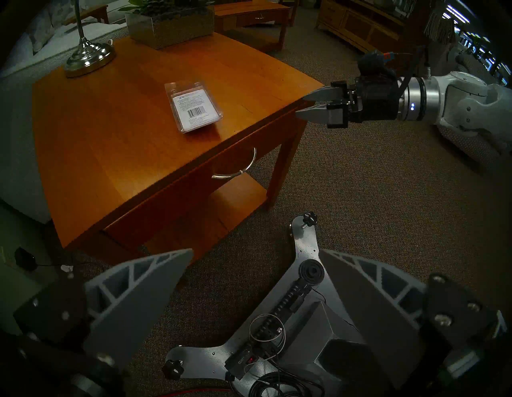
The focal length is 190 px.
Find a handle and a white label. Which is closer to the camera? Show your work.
Handle: at (216, 175), depth ≈ 34.0 cm
White label: at (196, 110), depth ≈ 29.7 cm
Compare the depths: 29.7 < 34.0
Closer: white label
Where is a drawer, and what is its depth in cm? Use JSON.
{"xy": [136, 228], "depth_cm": 27.1}
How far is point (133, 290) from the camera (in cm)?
6.5
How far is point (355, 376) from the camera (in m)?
0.35
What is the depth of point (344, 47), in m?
2.27
